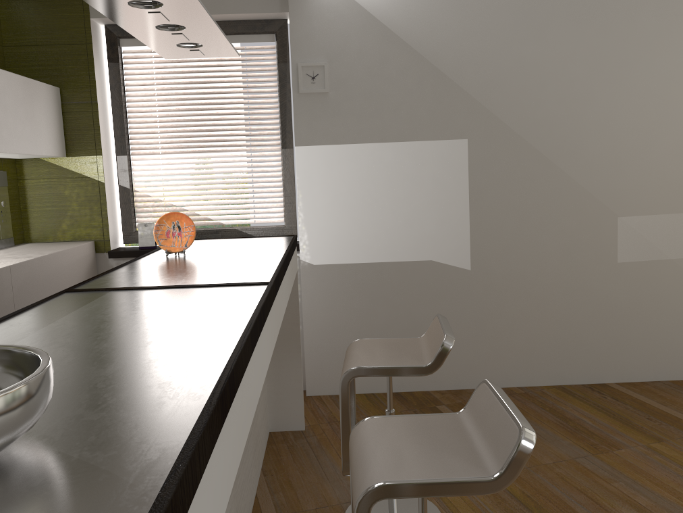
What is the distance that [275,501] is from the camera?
8.94 ft

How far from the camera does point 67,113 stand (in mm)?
3818

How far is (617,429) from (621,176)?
158cm

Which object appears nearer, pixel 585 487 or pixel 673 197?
pixel 585 487

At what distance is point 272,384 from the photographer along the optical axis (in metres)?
3.42

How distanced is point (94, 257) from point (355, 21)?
7.38ft

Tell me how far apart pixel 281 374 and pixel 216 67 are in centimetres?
1299

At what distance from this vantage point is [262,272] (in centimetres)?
211

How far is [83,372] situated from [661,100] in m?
3.88

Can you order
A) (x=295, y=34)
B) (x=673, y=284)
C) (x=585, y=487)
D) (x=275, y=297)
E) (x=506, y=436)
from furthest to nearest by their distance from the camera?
(x=673, y=284) > (x=295, y=34) > (x=585, y=487) > (x=275, y=297) > (x=506, y=436)

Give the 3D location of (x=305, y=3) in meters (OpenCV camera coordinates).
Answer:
(-0.22, -1.54, 3.66)

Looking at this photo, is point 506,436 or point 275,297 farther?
point 275,297

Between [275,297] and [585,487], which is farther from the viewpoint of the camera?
[585,487]

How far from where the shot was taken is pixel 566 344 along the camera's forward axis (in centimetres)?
400

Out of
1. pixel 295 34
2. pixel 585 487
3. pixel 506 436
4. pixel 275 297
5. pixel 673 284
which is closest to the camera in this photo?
pixel 506 436

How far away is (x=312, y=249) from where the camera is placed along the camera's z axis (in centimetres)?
387

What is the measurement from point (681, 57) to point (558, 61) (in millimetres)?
777

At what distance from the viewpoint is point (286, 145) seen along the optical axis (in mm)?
4036

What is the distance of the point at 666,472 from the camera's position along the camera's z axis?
9.36ft

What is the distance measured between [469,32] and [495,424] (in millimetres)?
2843

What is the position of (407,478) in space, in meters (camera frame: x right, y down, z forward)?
(0.16, 0.53, 1.43)

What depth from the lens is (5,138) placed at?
3112 millimetres

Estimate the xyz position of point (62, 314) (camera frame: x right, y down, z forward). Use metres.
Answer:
(-0.72, 0.15, 1.54)
